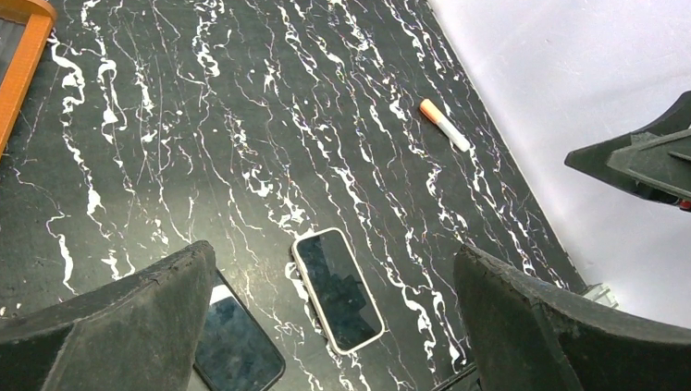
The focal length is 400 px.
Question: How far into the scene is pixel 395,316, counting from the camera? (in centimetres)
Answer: 53.0 cm

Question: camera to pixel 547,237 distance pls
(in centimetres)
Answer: 74.8 cm

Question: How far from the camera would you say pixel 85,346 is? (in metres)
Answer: 0.072 m

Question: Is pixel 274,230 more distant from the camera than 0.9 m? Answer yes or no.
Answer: no

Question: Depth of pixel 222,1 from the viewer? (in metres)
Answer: 0.625 m

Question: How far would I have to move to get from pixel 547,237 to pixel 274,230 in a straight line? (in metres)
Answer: 0.529 m

